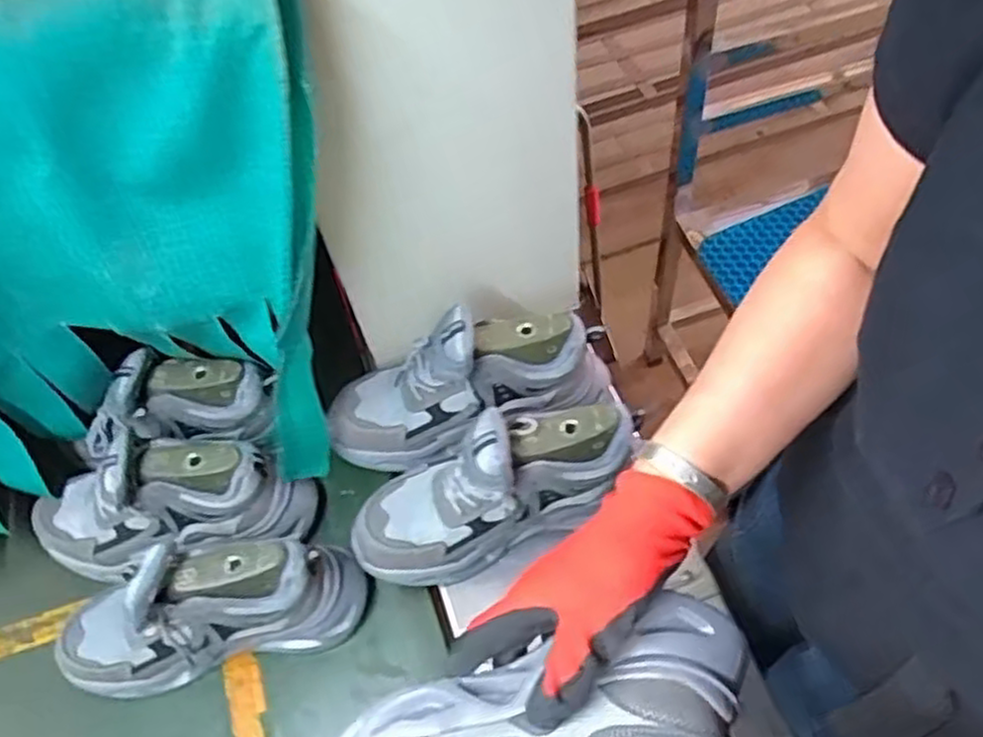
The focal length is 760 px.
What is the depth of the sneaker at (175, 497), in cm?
74.9
